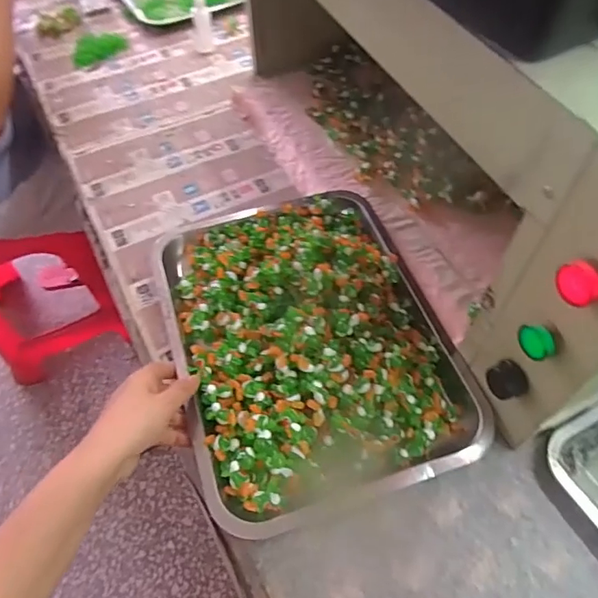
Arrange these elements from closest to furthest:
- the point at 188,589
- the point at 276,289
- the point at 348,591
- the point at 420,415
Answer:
1. the point at 348,591
2. the point at 420,415
3. the point at 276,289
4. the point at 188,589

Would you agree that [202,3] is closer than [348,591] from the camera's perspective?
No

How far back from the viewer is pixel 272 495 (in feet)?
1.363

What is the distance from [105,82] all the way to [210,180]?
0.923 feet

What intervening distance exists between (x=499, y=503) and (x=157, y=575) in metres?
0.882

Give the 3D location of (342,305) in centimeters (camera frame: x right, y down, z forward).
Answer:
(4.2, 0.6, 48.3)

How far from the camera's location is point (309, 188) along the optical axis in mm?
649

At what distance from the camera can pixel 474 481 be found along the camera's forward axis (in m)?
0.435

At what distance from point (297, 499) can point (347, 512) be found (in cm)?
4.4

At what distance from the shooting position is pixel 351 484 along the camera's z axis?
0.423 metres

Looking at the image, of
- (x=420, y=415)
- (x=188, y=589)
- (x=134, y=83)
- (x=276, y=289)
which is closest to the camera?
(x=420, y=415)

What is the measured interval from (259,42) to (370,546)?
681 mm

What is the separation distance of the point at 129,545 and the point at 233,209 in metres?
0.848

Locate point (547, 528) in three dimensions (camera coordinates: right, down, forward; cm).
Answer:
(21.0, 19.4, 41.1)

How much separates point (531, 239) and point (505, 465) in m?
0.219

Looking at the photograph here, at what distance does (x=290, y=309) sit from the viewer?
18.59 inches

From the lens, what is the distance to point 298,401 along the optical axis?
1.450 feet

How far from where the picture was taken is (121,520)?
1.121 m

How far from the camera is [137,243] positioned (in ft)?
1.995

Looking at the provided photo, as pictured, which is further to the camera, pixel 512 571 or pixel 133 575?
pixel 133 575

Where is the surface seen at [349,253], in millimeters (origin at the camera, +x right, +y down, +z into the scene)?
(51, -46, 513)

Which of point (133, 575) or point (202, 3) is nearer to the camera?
point (202, 3)

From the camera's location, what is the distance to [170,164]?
683 millimetres
